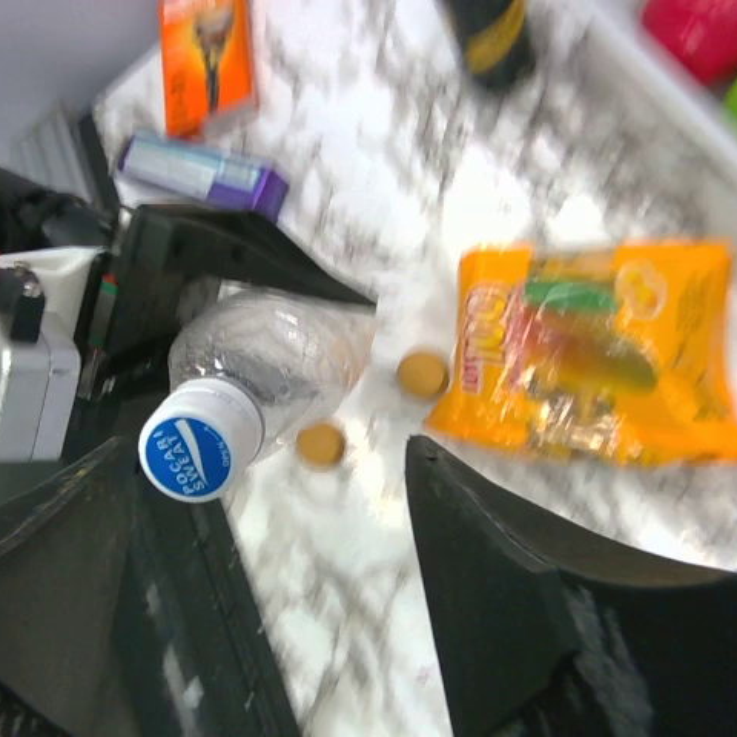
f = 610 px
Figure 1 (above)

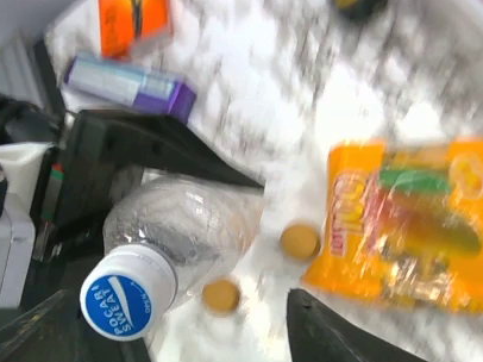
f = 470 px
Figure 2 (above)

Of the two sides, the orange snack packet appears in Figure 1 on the right.
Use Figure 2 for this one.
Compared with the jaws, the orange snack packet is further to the right in the image.
